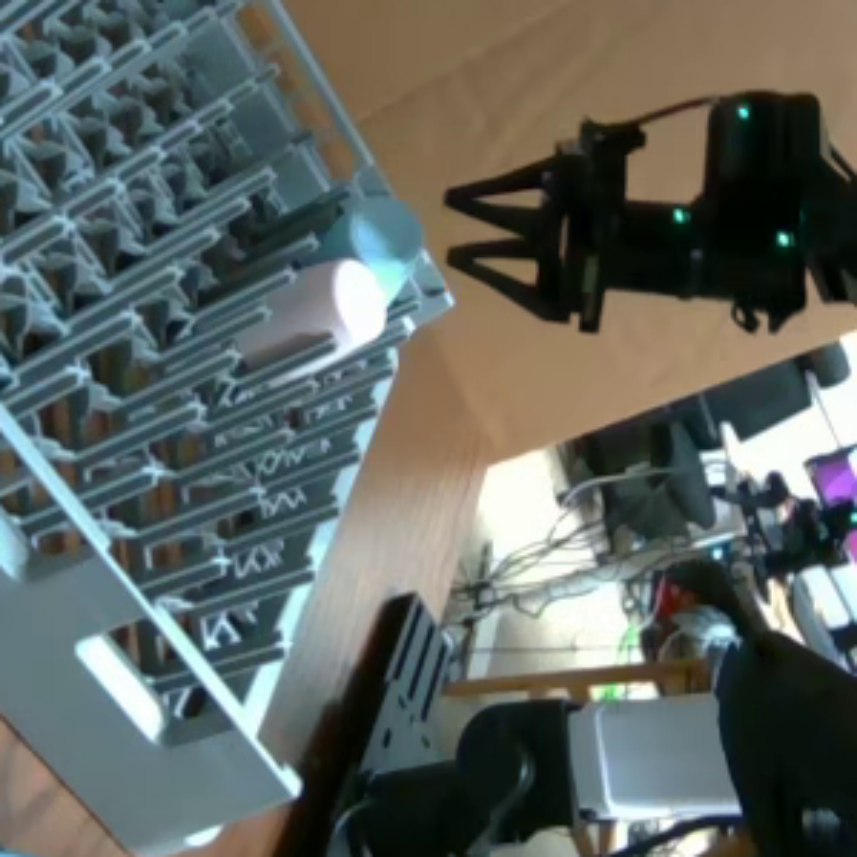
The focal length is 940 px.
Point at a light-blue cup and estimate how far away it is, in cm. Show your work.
Location: (374, 236)
Endpoints: (332, 222), (413, 259)
Size in the image = √((413 - 332)² + (259 - 222)²) = 89 px
Actual size ≈ 6.7 cm
Depth = focal length · actual size / size in the image = 940 · 6.7 / 89 = 70.8 cm
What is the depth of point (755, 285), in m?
0.530
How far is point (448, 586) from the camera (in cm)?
82.0
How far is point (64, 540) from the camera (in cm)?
41.5
